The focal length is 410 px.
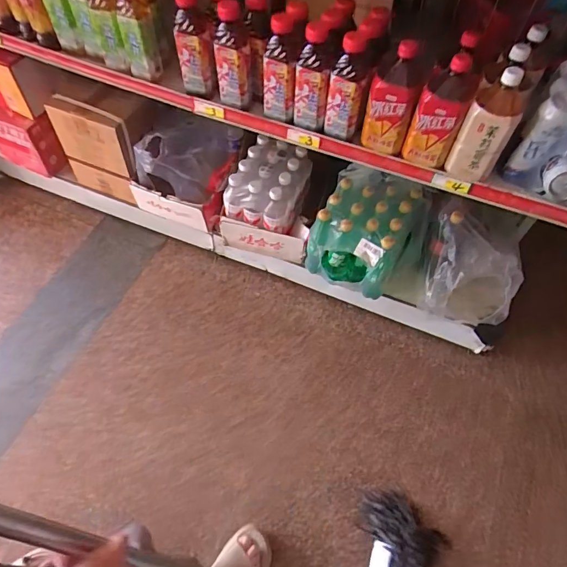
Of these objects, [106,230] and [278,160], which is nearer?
[278,160]

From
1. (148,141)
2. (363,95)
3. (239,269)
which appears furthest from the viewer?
(239,269)

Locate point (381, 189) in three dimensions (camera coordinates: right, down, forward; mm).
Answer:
(248, -237, 1053)

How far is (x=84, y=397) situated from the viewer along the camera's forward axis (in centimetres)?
114.5

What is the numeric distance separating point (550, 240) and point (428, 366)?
483mm

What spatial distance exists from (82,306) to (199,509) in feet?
2.241

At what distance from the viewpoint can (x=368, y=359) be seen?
3.929ft

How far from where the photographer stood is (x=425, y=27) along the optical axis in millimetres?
1067

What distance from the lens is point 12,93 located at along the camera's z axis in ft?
3.894

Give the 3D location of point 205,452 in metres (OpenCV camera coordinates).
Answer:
(-0.206, 0.446, 1.074)

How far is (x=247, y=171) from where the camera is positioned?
3.676 feet

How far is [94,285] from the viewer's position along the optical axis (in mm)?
1299

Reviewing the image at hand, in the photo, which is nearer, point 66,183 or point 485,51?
point 485,51

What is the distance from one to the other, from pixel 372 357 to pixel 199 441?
1.758 feet

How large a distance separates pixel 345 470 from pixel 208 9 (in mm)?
1067

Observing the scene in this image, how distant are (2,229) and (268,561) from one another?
135.0cm

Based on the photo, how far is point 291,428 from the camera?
110.5cm

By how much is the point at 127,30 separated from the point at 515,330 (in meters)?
1.251

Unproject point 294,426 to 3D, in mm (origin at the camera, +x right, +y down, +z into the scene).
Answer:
(30, 388, 1106)

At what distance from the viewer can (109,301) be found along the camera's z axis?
126.6 centimetres

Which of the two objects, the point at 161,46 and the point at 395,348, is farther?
the point at 395,348

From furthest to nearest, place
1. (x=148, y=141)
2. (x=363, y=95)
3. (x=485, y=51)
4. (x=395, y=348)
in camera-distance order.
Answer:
(x=395, y=348) > (x=148, y=141) > (x=485, y=51) > (x=363, y=95)

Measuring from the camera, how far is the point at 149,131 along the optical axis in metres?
1.149
